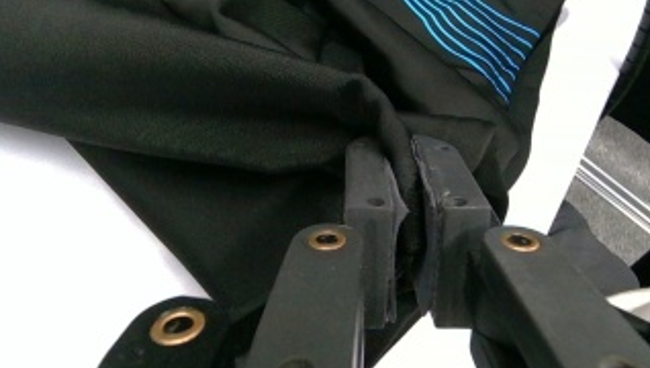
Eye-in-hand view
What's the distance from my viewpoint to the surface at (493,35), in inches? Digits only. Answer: 9.1
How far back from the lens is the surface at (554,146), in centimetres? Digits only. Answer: 20.6
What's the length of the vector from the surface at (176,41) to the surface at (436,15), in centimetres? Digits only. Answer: 15.3
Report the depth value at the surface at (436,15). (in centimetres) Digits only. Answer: 22.8
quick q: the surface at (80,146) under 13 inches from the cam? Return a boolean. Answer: True
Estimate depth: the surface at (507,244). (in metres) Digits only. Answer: 0.072
